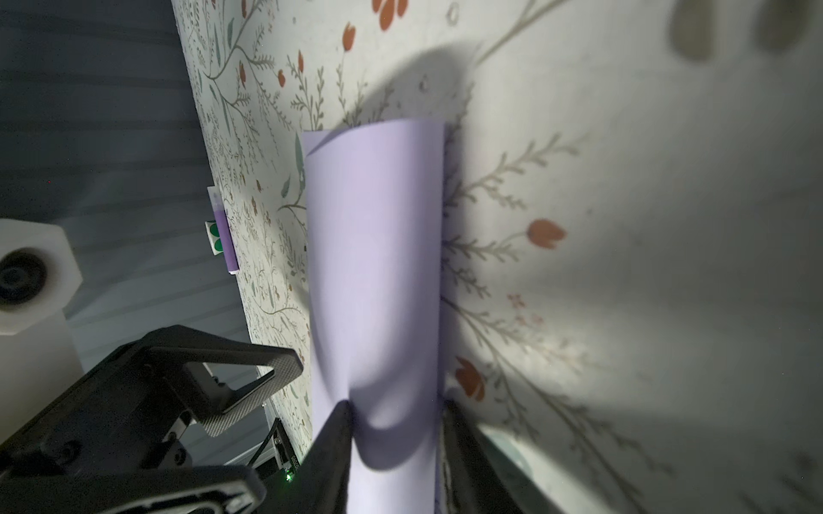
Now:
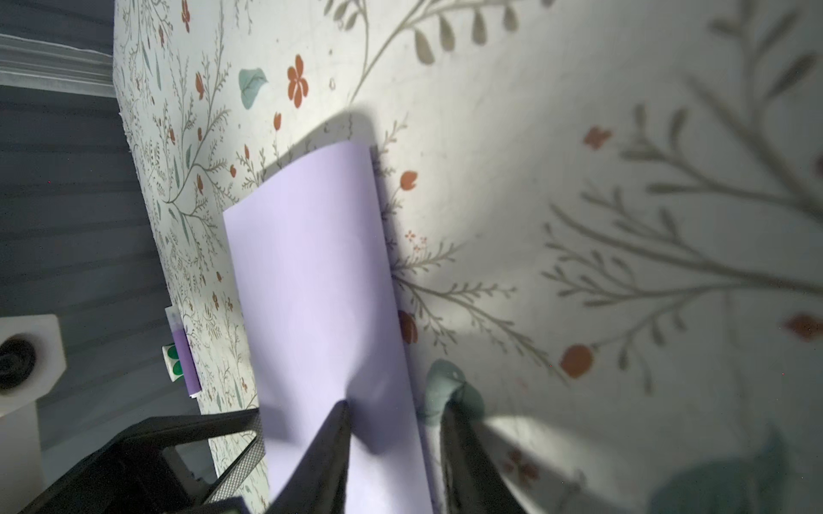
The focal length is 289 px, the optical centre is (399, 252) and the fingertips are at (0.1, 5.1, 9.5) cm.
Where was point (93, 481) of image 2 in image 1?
[122, 383]
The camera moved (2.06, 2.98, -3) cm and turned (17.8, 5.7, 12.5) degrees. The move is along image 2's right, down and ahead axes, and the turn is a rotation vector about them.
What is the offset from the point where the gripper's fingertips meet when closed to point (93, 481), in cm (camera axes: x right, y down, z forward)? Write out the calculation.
In image 1: (122, 383)
Lens distortion: small
Without the rotation = (122, 383) rotated by (-17.8, -5.7, -12.5) degrees = (26, 639)
Parallax in y = 639 − 481 = 158 px
Pixels from centre = 639 − 252 = 387 px
Depth = (focal length × move down − pixels from centre × move ahead) ÷ parallax = (289 × 2.98 − 387 × (-3)) ÷ 158 = (861.22 − (-1161)) ÷ 158 = 2022.22 ÷ 158 = 12.8 cm
Right of the camera ≈ -13.6 cm
Down from the camera ≈ 9.5 cm
Offset = (right, down, depth) − fingertips = (-13.6, 9.5, 12.8) − (0.1, 5.1, 9.5) = (-13.7, 4.4, 3.3) cm
Is that point where the fingertips would close? no
